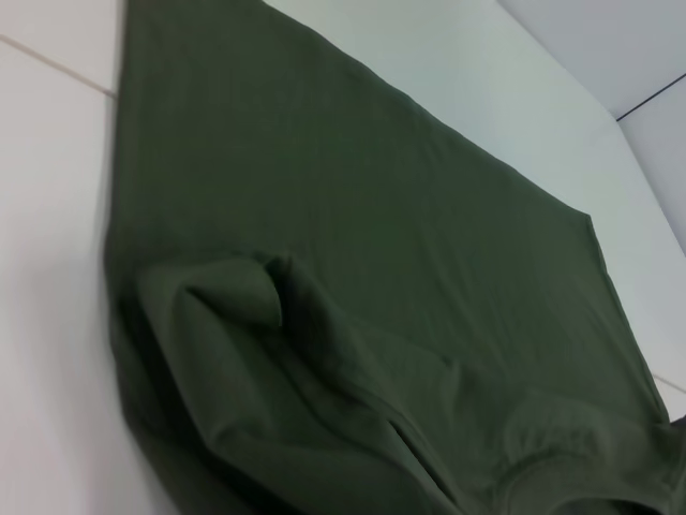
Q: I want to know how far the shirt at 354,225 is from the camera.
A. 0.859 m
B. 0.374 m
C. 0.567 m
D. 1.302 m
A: B
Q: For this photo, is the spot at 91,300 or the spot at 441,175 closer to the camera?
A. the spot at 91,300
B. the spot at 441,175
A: A
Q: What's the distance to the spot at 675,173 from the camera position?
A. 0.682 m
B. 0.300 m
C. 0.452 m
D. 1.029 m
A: D
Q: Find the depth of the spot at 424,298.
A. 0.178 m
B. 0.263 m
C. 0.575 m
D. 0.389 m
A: D
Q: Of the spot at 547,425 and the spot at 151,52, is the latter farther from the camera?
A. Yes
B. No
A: B
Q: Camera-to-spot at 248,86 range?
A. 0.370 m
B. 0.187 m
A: A
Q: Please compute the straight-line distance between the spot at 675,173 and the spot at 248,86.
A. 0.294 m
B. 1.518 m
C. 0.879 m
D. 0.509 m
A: C
